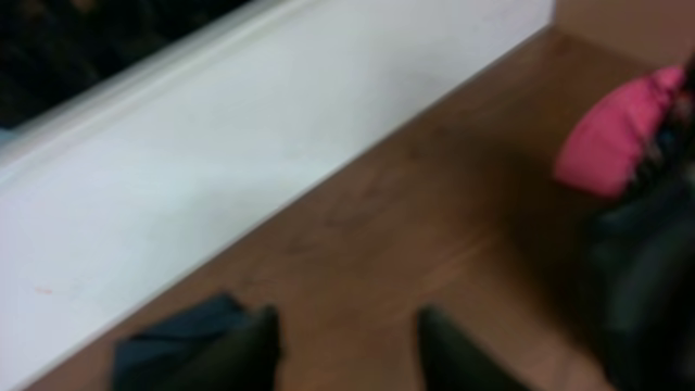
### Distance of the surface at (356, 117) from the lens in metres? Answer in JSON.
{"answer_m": 0.751}

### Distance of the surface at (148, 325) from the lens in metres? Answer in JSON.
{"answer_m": 0.701}

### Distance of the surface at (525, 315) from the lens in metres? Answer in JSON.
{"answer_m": 0.553}

